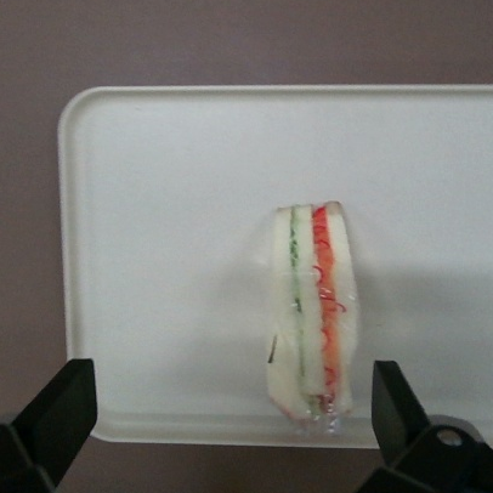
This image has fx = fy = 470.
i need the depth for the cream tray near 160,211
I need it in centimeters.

~34.7 centimeters

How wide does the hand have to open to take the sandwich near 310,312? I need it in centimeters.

~5.7 centimeters

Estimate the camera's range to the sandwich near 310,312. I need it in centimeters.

~29.5 centimeters

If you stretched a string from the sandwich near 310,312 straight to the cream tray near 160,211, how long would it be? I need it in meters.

~0.134 meters

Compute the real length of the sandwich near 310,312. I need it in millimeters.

~142 millimeters

